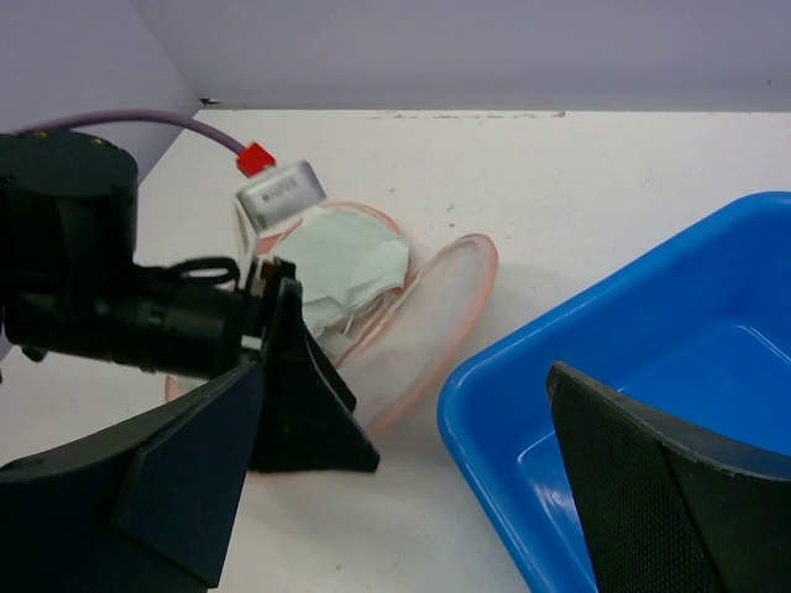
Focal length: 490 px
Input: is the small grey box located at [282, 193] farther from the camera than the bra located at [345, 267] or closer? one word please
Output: Closer.
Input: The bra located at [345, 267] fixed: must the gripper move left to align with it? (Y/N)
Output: Y.
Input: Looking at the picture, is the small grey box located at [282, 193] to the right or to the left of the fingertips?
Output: Left.
